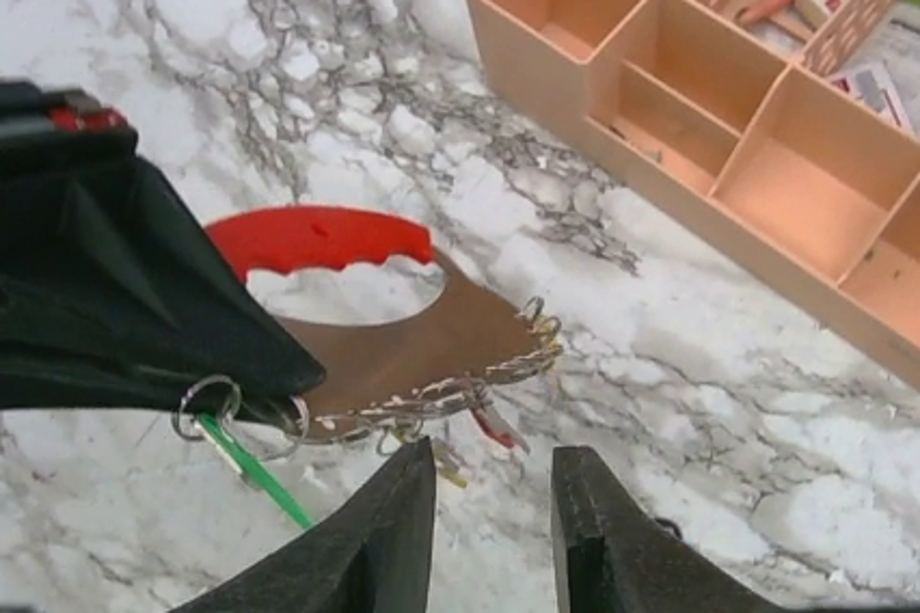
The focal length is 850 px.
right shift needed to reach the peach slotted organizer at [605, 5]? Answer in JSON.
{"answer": true}
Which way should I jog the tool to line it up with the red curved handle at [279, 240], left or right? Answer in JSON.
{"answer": "left"}
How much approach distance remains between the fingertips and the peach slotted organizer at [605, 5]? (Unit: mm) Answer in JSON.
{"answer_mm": 370}
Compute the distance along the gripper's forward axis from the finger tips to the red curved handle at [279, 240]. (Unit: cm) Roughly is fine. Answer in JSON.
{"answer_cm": 12}
